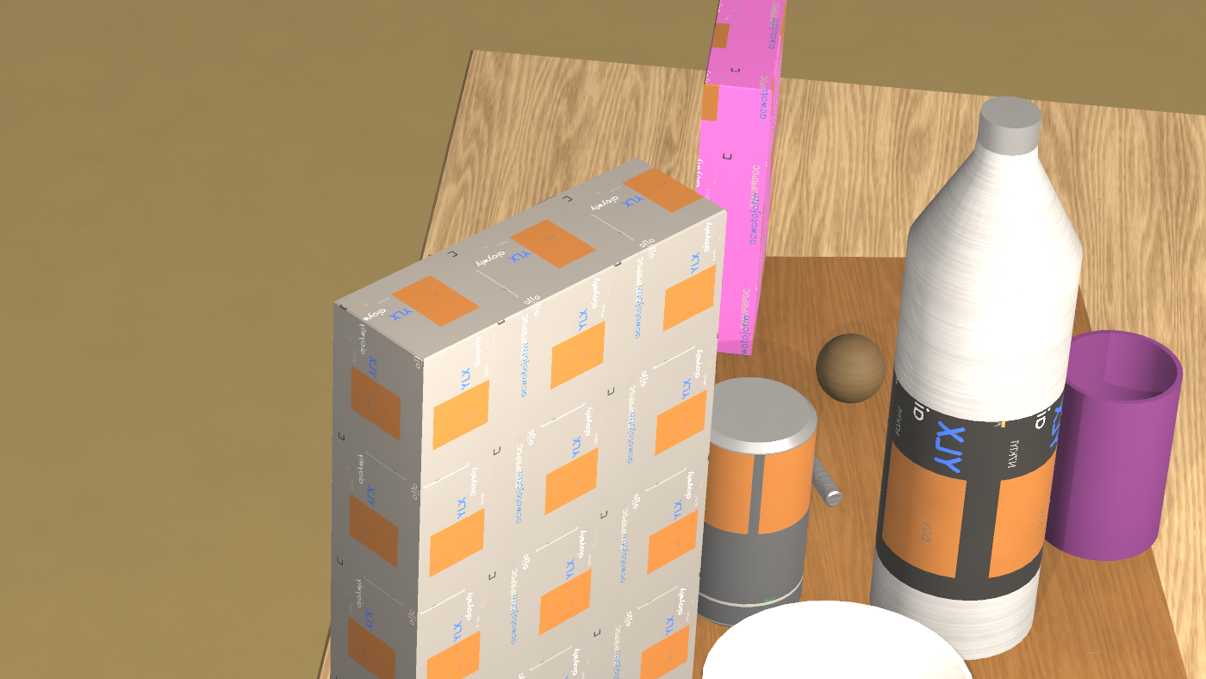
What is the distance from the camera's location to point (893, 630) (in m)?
2.122

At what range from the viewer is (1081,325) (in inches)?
94.29

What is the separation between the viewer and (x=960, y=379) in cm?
203.3

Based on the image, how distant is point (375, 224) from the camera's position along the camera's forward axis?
3858mm

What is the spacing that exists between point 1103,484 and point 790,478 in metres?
0.193

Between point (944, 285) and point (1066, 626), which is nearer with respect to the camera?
point (944, 285)

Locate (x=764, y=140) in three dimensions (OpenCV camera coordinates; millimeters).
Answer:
(90, -111, 2269)

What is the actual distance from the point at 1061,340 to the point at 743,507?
0.189 meters

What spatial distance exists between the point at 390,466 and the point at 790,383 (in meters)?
0.538

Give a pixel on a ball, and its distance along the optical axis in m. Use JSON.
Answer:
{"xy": [850, 368], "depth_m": 2.293}

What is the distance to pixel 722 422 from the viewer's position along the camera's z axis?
82.27 inches

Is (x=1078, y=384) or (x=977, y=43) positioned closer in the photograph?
(x=1078, y=384)

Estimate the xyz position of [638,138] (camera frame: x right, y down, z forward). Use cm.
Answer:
(2.2, -12.6, 254.4)

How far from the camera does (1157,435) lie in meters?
2.169

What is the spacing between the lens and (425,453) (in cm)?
181.5

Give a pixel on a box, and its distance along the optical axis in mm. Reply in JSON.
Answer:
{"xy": [742, 152], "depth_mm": 2275}

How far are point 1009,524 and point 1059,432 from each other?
0.110 metres

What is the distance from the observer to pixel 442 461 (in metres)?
1.826

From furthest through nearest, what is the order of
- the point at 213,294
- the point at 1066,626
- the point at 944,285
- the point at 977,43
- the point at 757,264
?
the point at 977,43 > the point at 213,294 > the point at 757,264 > the point at 1066,626 > the point at 944,285
